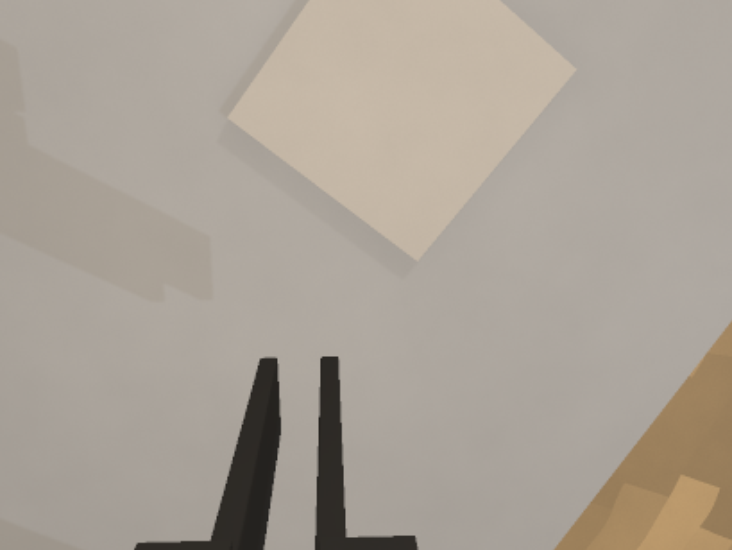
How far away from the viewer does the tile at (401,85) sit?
19 cm from the camera.
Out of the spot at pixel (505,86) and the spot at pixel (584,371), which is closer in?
The spot at pixel (505,86), it seems.
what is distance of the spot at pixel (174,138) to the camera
Estimated at 20 cm.
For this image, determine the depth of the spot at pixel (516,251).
Around 22 cm.
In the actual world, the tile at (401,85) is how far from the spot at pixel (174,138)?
Close to 8 cm.
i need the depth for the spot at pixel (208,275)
Somewhere near 21 cm.
